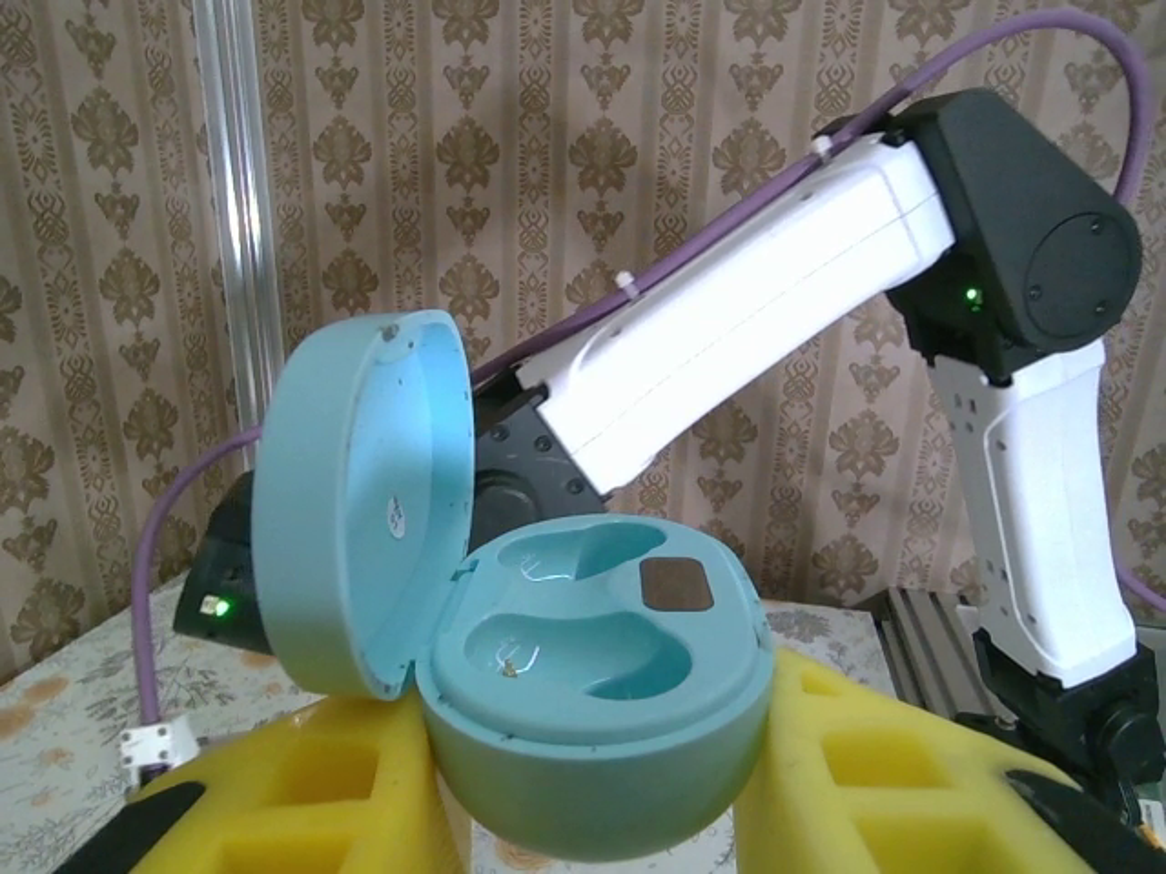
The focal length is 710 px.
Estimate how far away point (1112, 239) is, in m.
0.288
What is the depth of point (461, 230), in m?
0.749
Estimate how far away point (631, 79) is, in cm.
67.7
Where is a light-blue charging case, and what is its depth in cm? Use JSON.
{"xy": [589, 656], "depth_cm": 8.6}
